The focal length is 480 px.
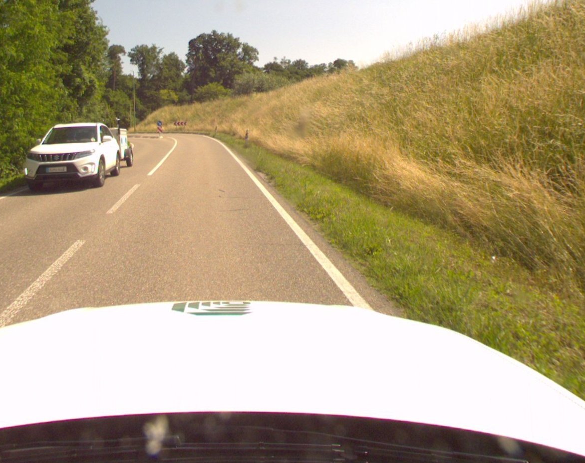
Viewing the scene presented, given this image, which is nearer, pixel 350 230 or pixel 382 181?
pixel 350 230

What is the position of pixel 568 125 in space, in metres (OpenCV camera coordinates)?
(3.94, -1.58, 7.77)

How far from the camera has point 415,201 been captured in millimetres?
8181

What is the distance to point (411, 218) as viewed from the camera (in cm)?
771

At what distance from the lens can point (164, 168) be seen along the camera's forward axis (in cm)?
1551

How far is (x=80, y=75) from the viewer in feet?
92.7

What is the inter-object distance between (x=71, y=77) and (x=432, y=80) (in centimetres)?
2333

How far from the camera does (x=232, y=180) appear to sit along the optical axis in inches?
466

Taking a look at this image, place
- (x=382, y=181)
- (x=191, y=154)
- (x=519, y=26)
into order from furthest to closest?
(x=191, y=154) > (x=519, y=26) > (x=382, y=181)

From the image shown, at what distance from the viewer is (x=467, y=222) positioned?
748 cm

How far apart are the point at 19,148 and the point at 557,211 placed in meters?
17.4

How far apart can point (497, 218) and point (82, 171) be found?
8774 millimetres

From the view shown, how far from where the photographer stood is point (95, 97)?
34550 millimetres

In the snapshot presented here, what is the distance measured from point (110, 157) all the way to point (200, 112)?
58.2 meters

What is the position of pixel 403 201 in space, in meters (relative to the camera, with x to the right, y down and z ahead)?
(1.81, -0.56, 8.87)

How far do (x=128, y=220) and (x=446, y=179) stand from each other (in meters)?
5.06

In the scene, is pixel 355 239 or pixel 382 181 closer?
pixel 355 239

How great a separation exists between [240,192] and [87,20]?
25.2 metres

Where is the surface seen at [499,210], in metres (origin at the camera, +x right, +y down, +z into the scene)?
(2.70, -0.34, 7.23)

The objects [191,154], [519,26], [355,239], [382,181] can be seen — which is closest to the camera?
[355,239]

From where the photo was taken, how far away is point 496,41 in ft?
49.3

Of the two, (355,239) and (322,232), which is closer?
(355,239)

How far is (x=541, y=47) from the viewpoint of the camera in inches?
481
